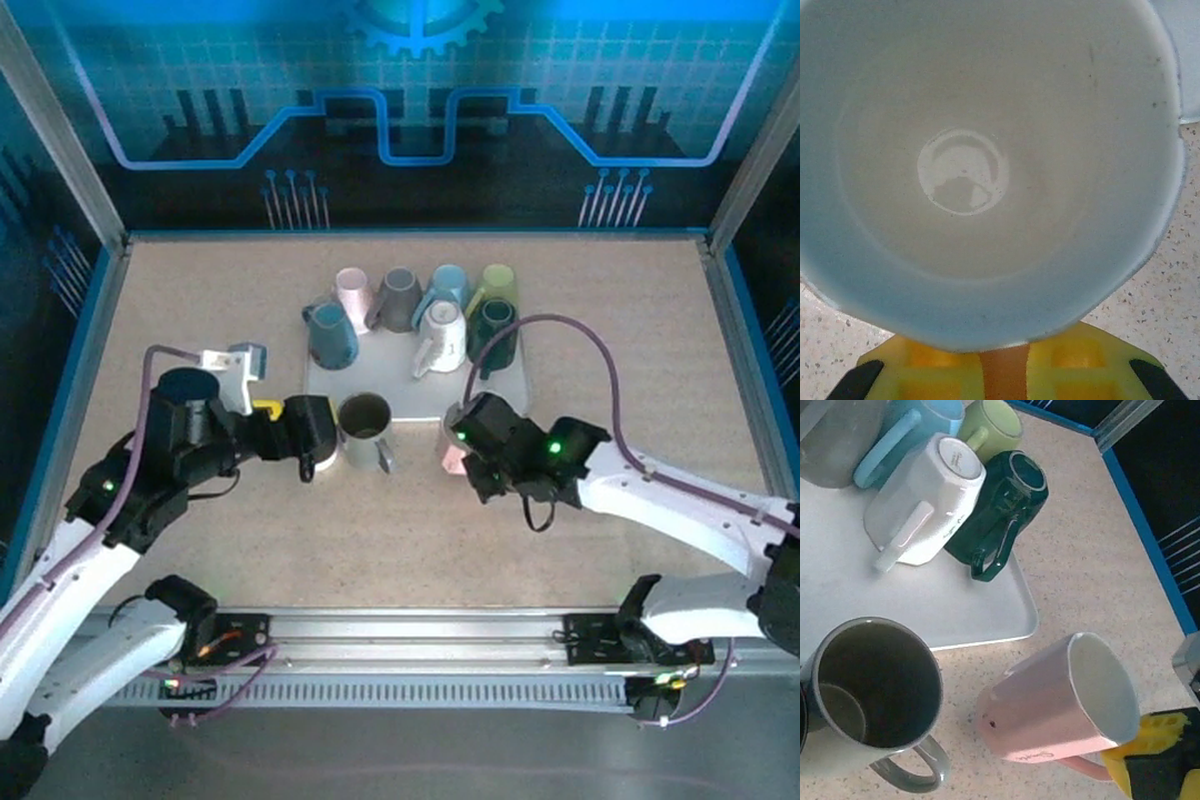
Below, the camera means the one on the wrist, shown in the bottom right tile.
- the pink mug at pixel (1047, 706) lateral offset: Right: 5.6cm.
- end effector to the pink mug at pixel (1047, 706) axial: 17.1cm.
